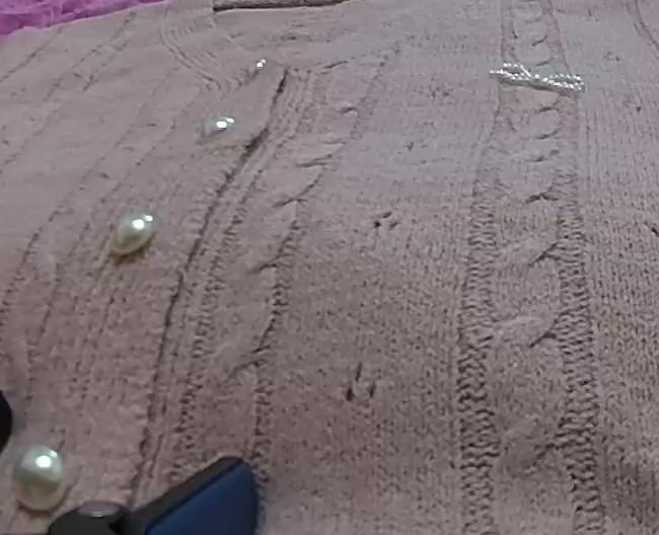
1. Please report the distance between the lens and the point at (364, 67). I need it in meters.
approximately 0.305 metres
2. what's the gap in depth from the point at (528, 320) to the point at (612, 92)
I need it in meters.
approximately 0.105 metres
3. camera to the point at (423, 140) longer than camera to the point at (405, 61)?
no
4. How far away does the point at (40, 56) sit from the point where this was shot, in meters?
approximately 0.401 metres
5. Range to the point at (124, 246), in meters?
approximately 0.197 metres
